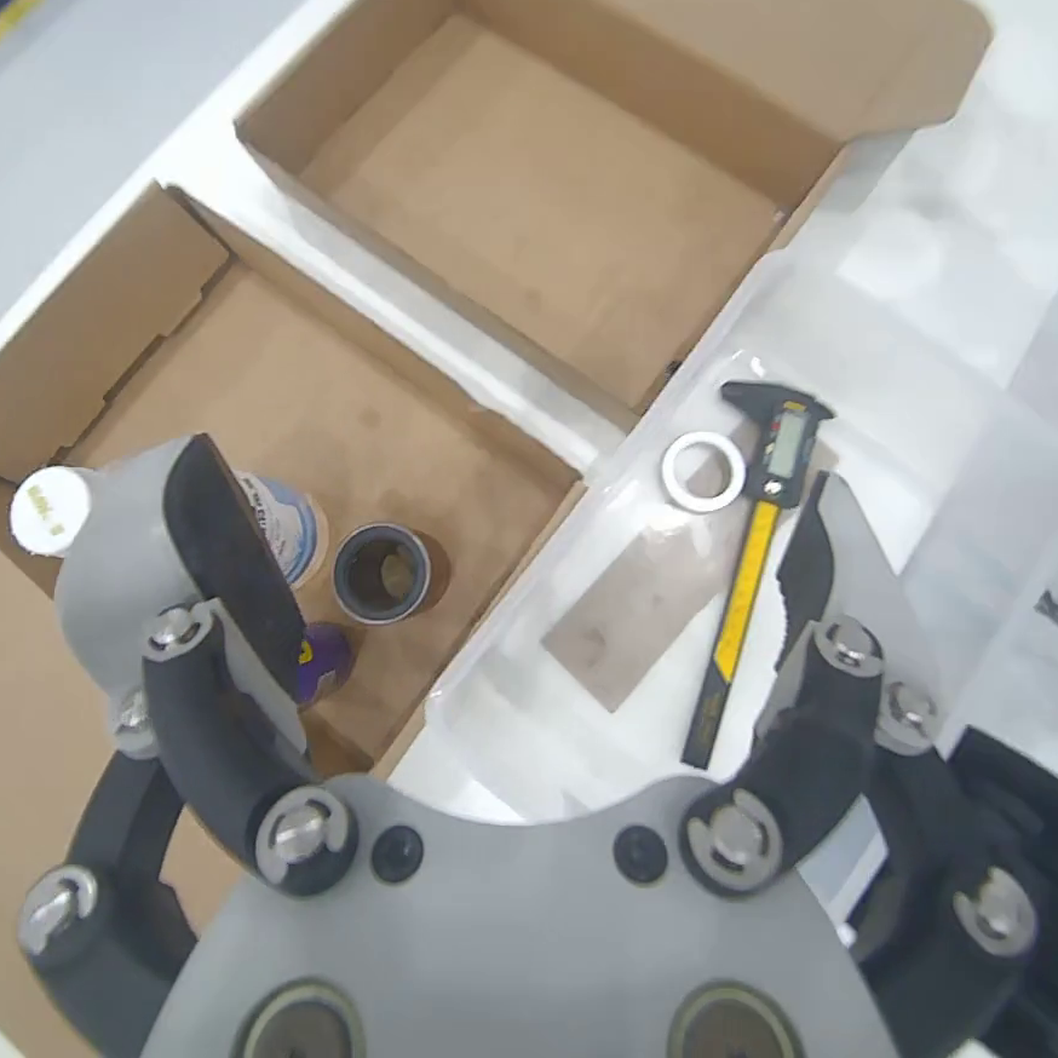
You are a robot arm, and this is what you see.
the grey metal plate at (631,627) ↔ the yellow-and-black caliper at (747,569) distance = 7.7cm.
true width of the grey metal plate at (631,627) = 5.8cm.
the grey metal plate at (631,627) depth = 34.8cm.
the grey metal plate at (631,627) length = 13.1cm.
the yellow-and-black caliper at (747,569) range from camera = 34.4cm.
